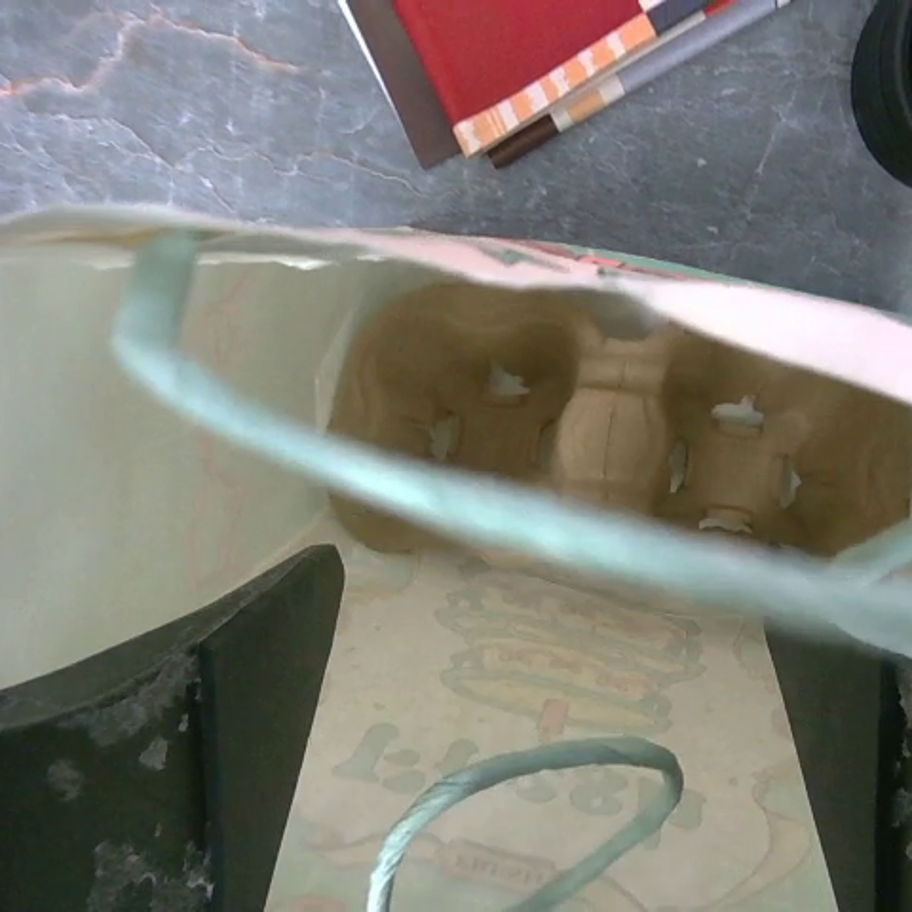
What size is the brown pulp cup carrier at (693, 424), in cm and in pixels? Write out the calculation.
True span ≈ 20.4 cm
Endpoints: (356, 337), (910, 481)
Apparent span = √((910 - 356)² + (481 - 337)²) = 572 px
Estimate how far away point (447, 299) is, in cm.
28.2
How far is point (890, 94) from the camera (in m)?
0.247
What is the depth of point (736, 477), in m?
0.306
